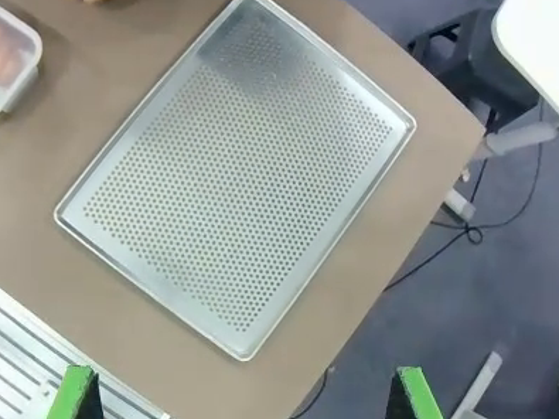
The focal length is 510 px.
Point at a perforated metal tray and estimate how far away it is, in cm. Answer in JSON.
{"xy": [218, 200], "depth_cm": 64.2}
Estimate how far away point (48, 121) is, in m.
0.612
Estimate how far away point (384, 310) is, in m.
1.624
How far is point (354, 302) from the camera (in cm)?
67.1
